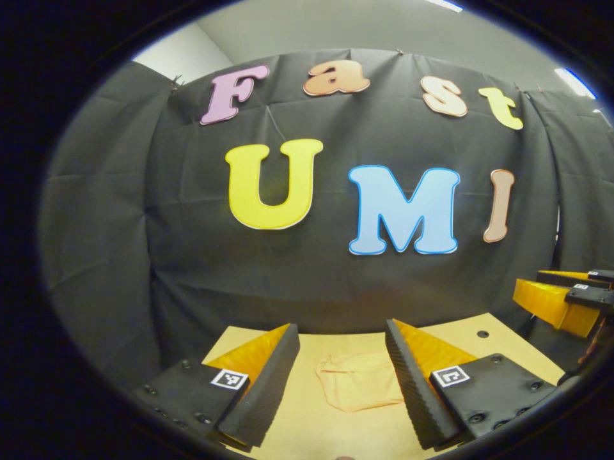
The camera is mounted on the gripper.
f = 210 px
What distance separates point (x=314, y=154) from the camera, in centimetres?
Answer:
That's 66.6 cm.
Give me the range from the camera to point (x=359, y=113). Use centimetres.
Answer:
61.9 cm or so.
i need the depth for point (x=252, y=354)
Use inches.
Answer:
Around 3.7 in.
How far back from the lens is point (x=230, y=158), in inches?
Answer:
About 28.0 in.
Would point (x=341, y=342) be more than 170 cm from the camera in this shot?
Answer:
no
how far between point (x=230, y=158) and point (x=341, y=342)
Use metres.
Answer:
The distance is about 0.913 m.
